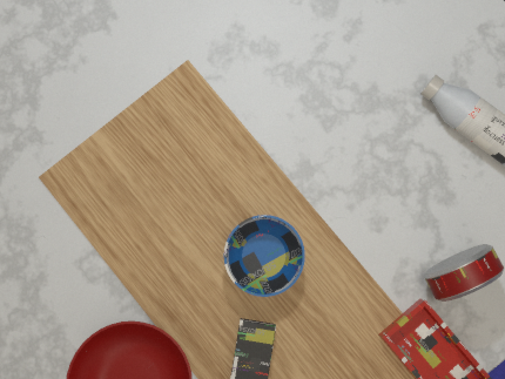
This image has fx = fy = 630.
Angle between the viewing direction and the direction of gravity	6 deg
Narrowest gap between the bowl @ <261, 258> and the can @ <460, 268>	14.1cm
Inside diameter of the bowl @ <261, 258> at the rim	8.8cm
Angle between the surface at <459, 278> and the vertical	65 deg
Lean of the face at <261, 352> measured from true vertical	90 deg
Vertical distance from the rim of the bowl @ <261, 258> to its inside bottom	3.8cm
